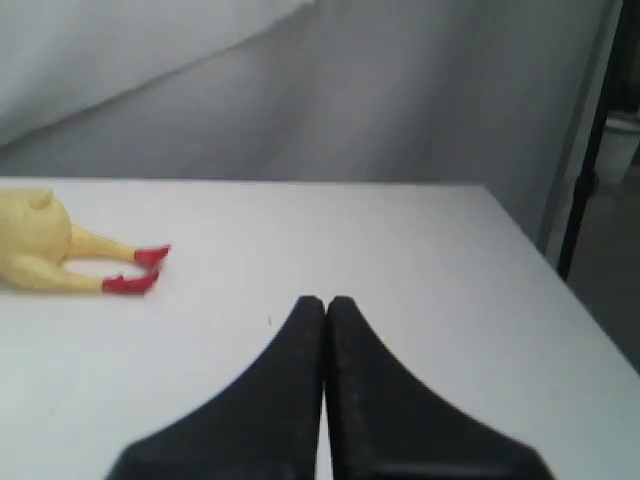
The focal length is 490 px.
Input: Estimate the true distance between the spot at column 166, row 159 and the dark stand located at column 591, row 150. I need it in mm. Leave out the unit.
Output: 715
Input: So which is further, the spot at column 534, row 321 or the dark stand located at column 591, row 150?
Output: dark stand located at column 591, row 150
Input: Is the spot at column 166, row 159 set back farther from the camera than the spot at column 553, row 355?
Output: Yes.
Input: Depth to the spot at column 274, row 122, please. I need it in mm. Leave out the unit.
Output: 851
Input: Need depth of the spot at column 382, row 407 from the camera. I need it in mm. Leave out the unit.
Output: 69
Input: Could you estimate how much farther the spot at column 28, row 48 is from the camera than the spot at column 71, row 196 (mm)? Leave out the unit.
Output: 142
